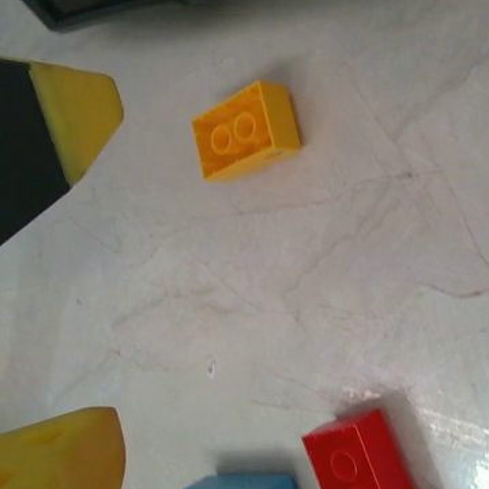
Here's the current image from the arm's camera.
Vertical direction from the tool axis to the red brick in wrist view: Down
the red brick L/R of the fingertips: Right
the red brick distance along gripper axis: 8.4 cm
